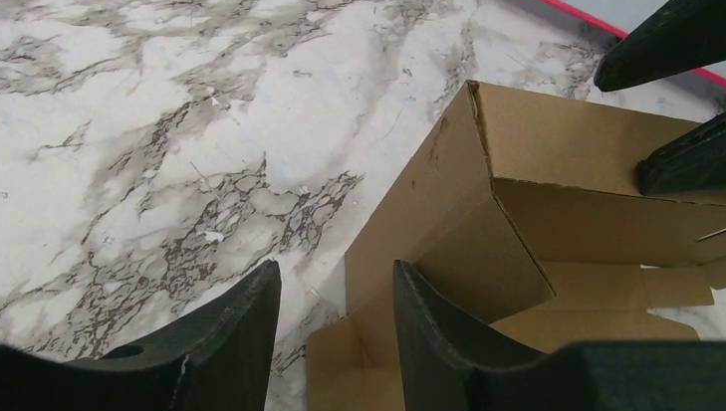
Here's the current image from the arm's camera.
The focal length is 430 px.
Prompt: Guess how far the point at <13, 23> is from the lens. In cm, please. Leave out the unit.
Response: 23.5

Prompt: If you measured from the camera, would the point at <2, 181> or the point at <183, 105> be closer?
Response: point at <2, 181>

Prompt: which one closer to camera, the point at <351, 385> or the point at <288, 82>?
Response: point at <351, 385>

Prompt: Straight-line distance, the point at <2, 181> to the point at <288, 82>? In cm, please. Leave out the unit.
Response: 15.8

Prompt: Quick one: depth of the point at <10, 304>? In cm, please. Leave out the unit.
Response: 17.1

